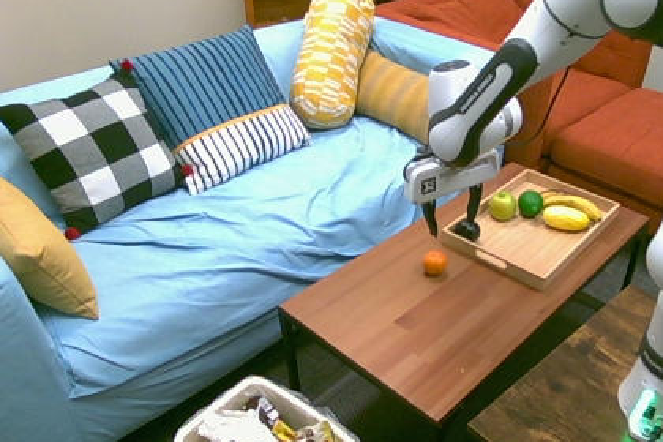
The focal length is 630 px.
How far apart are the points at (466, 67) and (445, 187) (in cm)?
23.7
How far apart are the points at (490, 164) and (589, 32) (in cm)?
42.0
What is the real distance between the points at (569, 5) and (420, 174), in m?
0.434
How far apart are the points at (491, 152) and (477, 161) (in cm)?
3.3
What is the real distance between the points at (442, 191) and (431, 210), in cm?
4.6
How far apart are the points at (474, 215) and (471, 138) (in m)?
0.332
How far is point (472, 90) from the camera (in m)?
0.939
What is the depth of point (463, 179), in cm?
121.8
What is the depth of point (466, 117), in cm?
96.6
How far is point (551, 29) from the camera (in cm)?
85.2
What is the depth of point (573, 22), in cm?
83.0
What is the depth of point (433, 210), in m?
1.231
